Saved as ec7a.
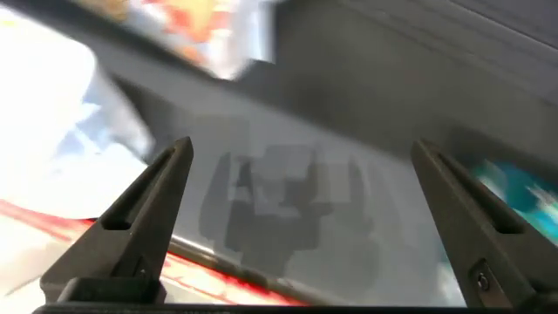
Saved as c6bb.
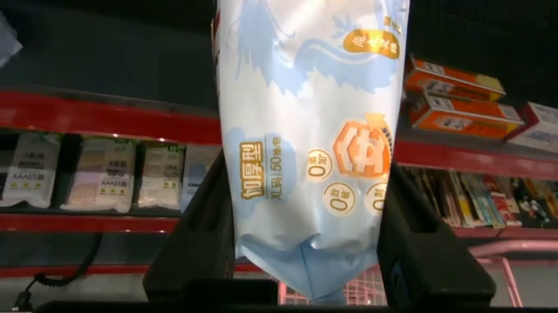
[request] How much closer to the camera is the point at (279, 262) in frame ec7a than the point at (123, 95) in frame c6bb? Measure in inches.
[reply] 4.1 inches
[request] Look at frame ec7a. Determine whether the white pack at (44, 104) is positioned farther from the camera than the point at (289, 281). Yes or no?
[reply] no
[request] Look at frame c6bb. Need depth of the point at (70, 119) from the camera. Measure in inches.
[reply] 11.7 inches
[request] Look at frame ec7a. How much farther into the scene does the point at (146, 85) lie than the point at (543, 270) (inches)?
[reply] 7.0 inches
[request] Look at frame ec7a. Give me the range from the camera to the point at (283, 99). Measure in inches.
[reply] 10.3 inches
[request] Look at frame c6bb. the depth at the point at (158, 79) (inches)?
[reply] 13.2 inches
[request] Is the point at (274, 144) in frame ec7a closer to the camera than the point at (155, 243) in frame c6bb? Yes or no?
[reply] yes
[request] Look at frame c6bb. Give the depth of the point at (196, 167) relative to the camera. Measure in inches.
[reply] 27.1 inches
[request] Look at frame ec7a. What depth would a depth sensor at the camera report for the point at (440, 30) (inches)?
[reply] 11.8 inches
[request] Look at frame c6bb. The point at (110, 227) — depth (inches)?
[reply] 25.8 inches
